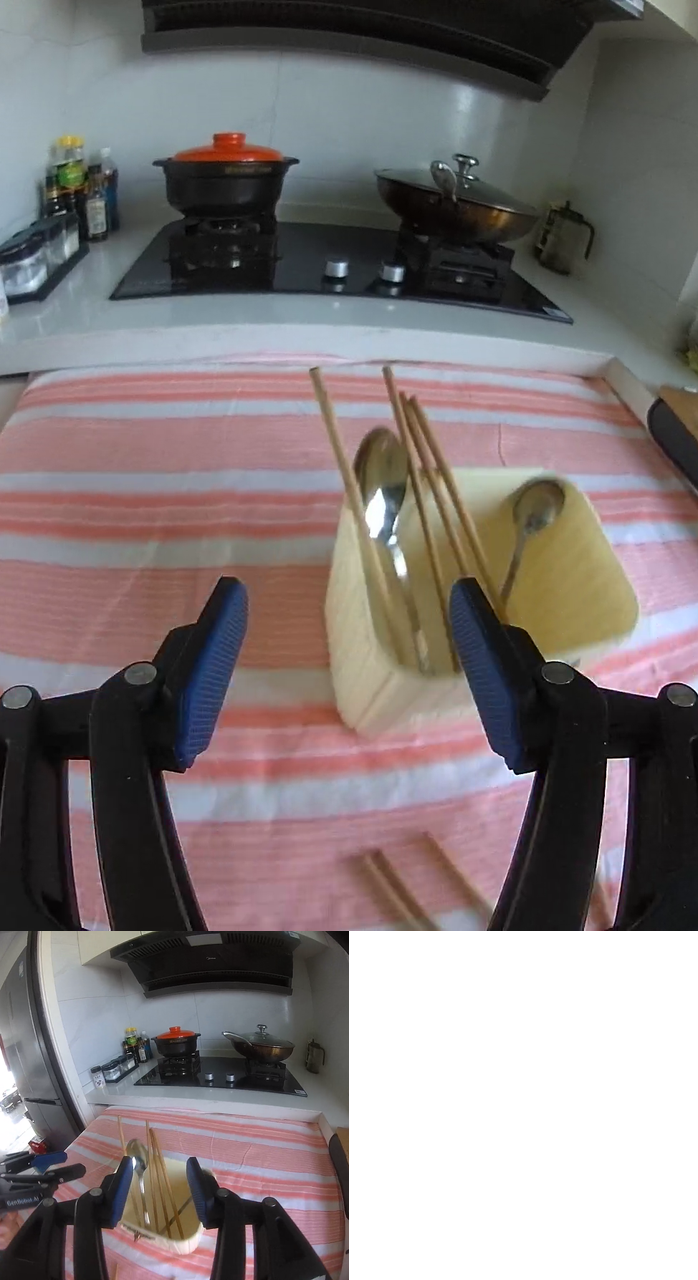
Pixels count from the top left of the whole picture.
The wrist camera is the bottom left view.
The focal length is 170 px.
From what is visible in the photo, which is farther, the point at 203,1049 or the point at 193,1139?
the point at 203,1049

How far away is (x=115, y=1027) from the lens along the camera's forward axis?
3.000 ft

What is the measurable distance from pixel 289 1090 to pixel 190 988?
2.396 ft

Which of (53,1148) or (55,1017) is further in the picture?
(53,1148)

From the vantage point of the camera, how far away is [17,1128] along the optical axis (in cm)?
185.4

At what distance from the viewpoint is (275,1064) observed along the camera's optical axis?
62.2 centimetres

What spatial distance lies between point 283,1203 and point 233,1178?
0.450 ft

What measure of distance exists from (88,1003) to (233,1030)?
84.0 cm

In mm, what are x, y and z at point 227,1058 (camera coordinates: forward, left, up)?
(906, -312, 273)

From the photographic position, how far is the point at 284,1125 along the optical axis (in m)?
0.453

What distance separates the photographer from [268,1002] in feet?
2.349

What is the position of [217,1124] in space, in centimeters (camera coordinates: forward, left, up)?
(51.2, -13.8, -5.7)

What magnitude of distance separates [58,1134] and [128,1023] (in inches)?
38.25

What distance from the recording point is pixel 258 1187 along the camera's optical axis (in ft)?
0.982

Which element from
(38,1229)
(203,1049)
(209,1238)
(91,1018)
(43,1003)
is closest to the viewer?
(38,1229)

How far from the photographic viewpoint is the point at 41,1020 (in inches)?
19.05

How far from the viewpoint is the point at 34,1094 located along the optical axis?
87.0 centimetres
